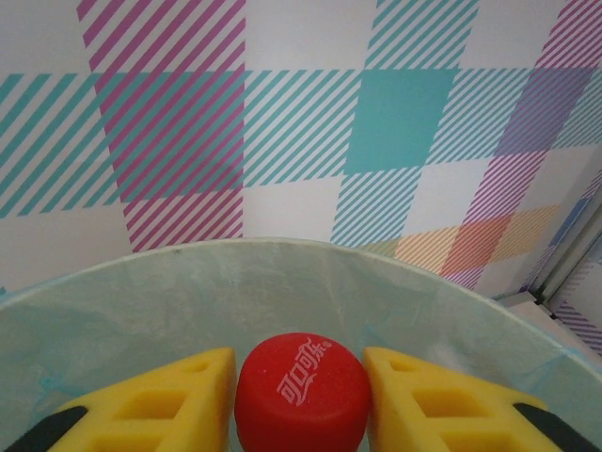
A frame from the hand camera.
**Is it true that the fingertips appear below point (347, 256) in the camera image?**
Yes.

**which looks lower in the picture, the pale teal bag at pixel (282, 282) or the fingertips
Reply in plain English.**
In the picture, the fingertips appear lower than the pale teal bag at pixel (282, 282).

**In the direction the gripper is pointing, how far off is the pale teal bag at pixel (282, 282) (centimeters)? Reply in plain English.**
The pale teal bag lies ahead of the gripper tips, along the gripper axis, by 7.7 centimetres.

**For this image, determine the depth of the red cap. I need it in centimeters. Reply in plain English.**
Measured from the camera, the red cap is 7.5 centimetres away.

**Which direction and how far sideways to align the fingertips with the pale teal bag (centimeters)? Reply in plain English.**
The TCP must translate sideways to align with the pale teal bag, by 0.7 centimetres left.

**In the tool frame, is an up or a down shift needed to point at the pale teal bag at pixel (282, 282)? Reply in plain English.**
For pointing at the pale teal bag at pixel (282, 282), the required vertical shift in the gripper's own frame is down.

